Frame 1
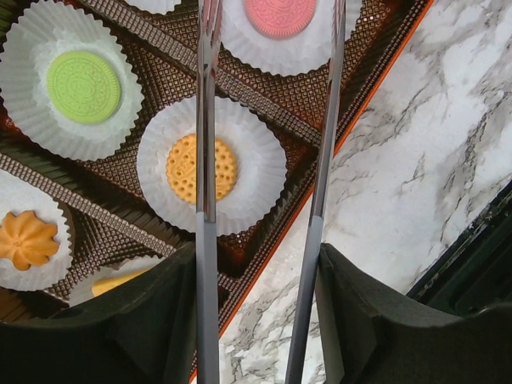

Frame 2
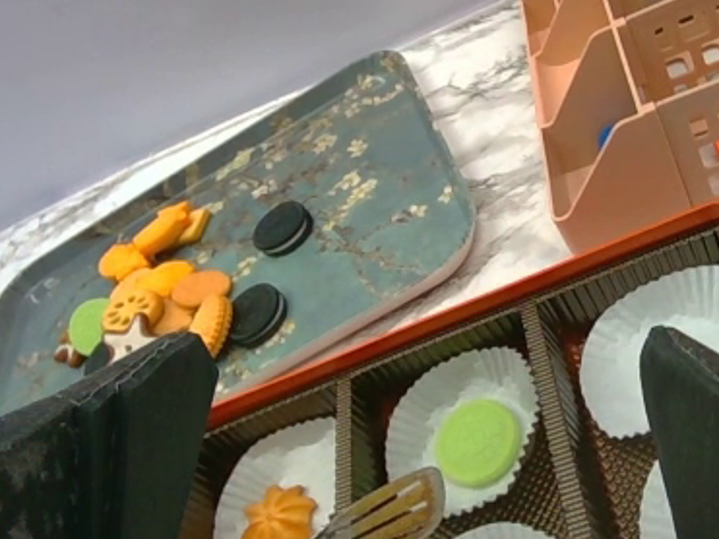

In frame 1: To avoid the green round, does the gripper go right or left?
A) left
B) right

B

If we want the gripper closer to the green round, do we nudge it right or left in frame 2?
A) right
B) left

A

